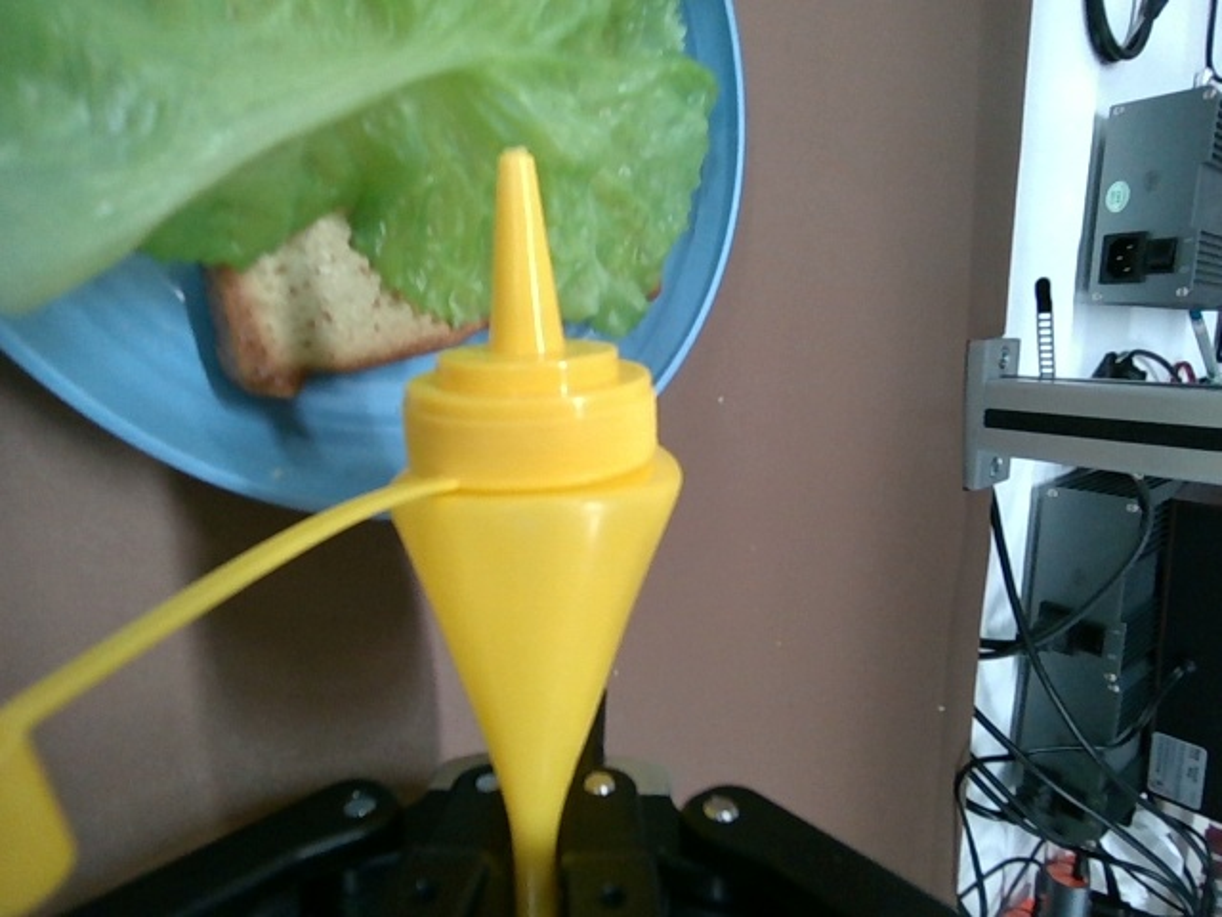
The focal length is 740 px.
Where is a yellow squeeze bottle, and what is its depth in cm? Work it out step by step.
Pixel: (531, 554)
Endpoints: (417, 502), (646, 568)
Span in the image = √((646 - 417)² + (568 - 502)²) = 238 px
Real span ≈ 3.3 cm
Distance = focal length × real span / span in the image = 740 × 3.3 / 238 = 10.3 cm
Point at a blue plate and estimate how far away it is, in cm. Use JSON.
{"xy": [121, 344], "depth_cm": 14.4}
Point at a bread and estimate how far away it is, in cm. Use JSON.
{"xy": [312, 310], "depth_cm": 15.7}
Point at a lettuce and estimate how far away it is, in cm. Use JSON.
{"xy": [184, 128], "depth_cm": 10.2}
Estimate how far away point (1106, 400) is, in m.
0.34
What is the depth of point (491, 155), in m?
0.16
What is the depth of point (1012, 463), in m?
0.46
